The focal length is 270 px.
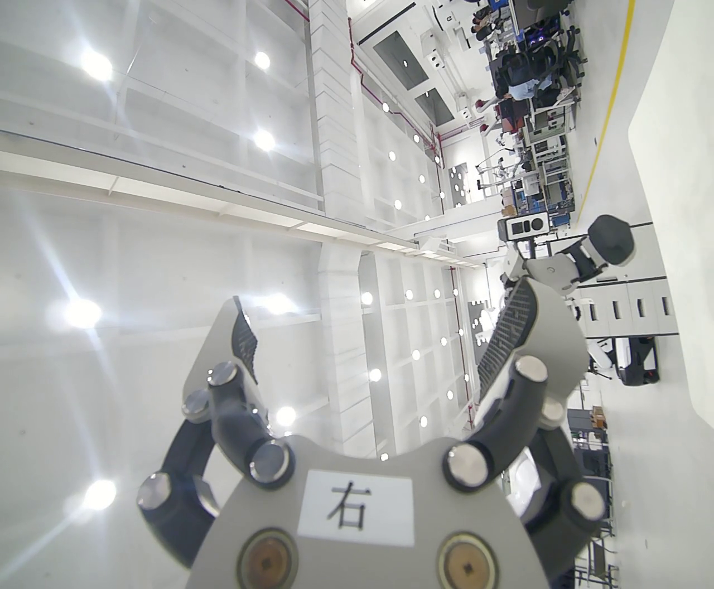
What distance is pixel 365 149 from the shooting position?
4.347 meters

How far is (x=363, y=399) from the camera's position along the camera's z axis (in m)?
3.756

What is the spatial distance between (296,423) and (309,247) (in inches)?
88.27

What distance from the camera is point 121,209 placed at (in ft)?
8.533

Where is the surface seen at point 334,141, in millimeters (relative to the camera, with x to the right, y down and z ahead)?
(-362, -2027, 3803)

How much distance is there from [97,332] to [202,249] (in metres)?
1.308

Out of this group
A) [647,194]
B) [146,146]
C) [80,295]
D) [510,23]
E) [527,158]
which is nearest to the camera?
[647,194]

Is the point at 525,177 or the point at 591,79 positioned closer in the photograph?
the point at 591,79

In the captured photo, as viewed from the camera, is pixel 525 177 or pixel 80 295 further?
pixel 525 177

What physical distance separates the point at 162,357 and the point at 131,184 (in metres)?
1.770

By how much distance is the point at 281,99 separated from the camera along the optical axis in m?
3.679

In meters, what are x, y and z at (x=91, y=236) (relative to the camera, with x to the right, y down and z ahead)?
(-2.649, -0.433, 2.408)

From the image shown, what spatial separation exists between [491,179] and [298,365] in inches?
218.00

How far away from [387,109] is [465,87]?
1773mm

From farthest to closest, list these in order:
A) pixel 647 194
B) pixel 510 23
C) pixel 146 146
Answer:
pixel 510 23 → pixel 146 146 → pixel 647 194

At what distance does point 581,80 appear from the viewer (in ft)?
10.629

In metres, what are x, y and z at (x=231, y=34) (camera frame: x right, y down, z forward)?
(-1.697, -3.257, 3.239)

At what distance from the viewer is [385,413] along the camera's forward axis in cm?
414.1

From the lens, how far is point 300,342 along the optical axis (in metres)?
3.313

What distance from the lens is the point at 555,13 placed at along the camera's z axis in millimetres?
2606

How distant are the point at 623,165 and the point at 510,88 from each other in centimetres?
185.8

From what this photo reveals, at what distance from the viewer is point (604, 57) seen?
2272mm

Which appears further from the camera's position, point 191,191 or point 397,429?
point 397,429
